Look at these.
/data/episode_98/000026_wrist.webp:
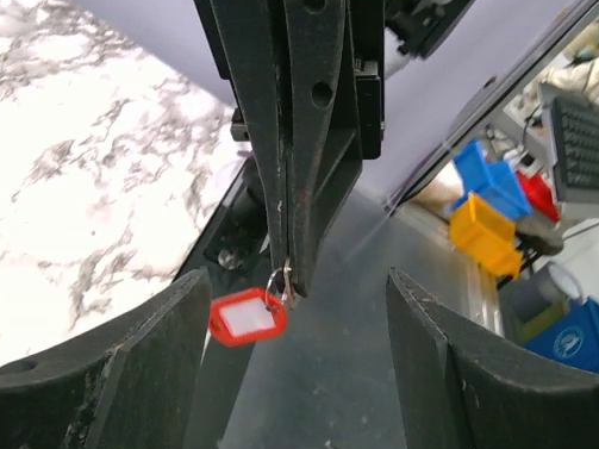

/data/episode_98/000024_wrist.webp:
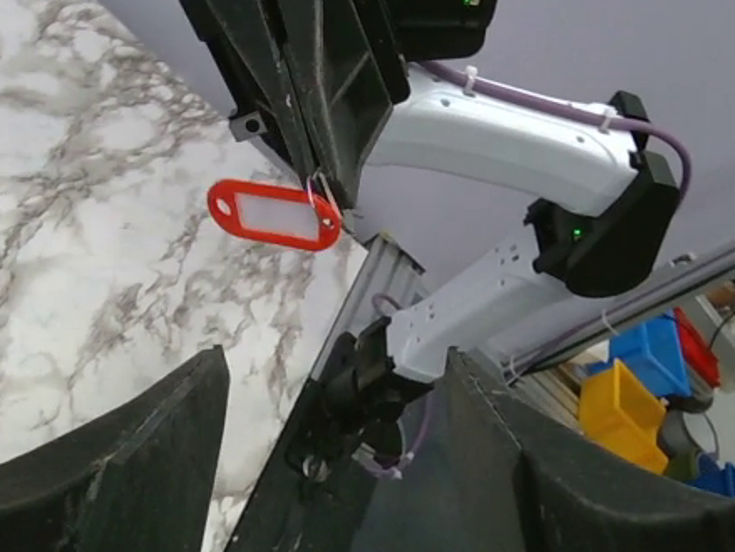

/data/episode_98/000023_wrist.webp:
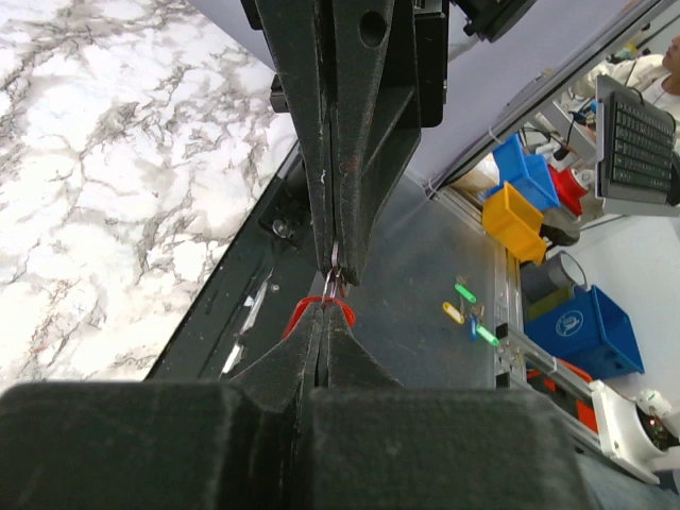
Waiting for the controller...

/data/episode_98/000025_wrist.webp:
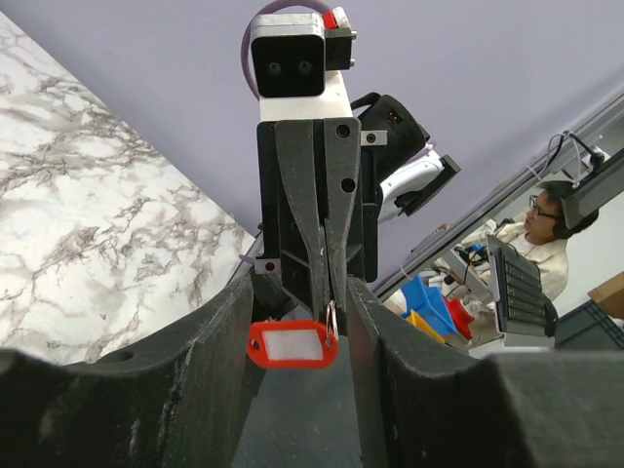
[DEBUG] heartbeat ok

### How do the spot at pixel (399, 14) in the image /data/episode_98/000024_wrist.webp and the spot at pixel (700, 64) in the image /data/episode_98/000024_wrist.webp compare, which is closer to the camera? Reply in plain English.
Of the spot at pixel (399, 14) in the image /data/episode_98/000024_wrist.webp and the spot at pixel (700, 64) in the image /data/episode_98/000024_wrist.webp, the one in front from the camera's view is the spot at pixel (399, 14) in the image /data/episode_98/000024_wrist.webp.

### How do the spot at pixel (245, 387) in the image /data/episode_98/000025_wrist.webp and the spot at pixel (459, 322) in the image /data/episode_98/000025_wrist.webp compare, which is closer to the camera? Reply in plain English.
Of the spot at pixel (245, 387) in the image /data/episode_98/000025_wrist.webp and the spot at pixel (459, 322) in the image /data/episode_98/000025_wrist.webp, nearest the camera position is the spot at pixel (245, 387) in the image /data/episode_98/000025_wrist.webp.

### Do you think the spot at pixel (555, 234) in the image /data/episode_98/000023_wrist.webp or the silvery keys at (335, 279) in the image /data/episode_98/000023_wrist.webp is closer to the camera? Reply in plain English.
In the depth comparison of the spot at pixel (555, 234) in the image /data/episode_98/000023_wrist.webp and the silvery keys at (335, 279) in the image /data/episode_98/000023_wrist.webp, the closer one is the silvery keys at (335, 279) in the image /data/episode_98/000023_wrist.webp.

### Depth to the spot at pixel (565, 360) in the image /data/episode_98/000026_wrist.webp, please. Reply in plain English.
The z-distance from the camera to the spot at pixel (565, 360) in the image /data/episode_98/000026_wrist.webp is 206.3cm.

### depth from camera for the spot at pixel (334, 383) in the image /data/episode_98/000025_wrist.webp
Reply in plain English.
The spot at pixel (334, 383) in the image /data/episode_98/000025_wrist.webp sits 72.6cm from the camera.

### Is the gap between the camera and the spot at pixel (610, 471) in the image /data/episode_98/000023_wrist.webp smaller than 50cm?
No

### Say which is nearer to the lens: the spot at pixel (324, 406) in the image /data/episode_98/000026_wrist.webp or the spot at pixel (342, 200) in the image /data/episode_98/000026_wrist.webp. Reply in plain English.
Of the spot at pixel (342, 200) in the image /data/episode_98/000026_wrist.webp and the spot at pixel (324, 406) in the image /data/episode_98/000026_wrist.webp, the one nearer the lens is the spot at pixel (342, 200) in the image /data/episode_98/000026_wrist.webp.

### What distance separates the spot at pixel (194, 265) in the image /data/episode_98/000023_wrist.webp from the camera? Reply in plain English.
The distance between the lens and the spot at pixel (194, 265) in the image /data/episode_98/000023_wrist.webp is 50.1cm.

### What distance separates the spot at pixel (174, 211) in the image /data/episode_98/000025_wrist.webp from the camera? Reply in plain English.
The camera sees the spot at pixel (174, 211) in the image /data/episode_98/000025_wrist.webp at a depth of 72.2cm.

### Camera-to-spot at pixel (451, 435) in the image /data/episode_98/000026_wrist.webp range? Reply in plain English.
The spot at pixel (451, 435) in the image /data/episode_98/000026_wrist.webp is at a depth of 7.6cm.

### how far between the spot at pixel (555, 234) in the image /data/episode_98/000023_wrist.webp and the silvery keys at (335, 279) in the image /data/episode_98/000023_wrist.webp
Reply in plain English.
Taking depth into account, the spot at pixel (555, 234) in the image /data/episode_98/000023_wrist.webp and the silvery keys at (335, 279) in the image /data/episode_98/000023_wrist.webp are 179.8cm apart.

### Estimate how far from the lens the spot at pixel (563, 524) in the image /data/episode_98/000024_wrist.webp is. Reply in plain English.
The photo places the spot at pixel (563, 524) in the image /data/episode_98/000024_wrist.webp at a depth of 6.4cm.

